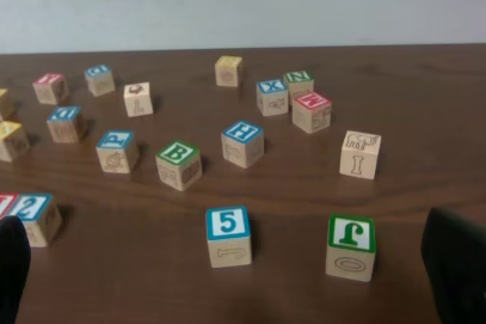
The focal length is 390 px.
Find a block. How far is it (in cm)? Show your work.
Location: (350, 251)
Edges: (349, 278), (354, 217)
Size in pixels = √((354 - 349)² + (278 - 217)²) = 61 px
Physical size ≈ 4.0 cm
Depth = focal length · physical size / size in pixels = 390 · 4.0 / 61 = 25.6 cm
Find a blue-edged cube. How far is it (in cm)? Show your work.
Location: (244, 134)
Edges: (242, 121), (242, 166)
Size in pixels = 166 - 121 = 45 px
Physical size ≈ 4.4 cm
Depth = focal length · physical size / size in pixels = 390 · 4.4 / 45 = 38.1 cm
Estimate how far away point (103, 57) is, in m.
0.642
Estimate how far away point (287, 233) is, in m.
0.303
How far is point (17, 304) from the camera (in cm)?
8.6
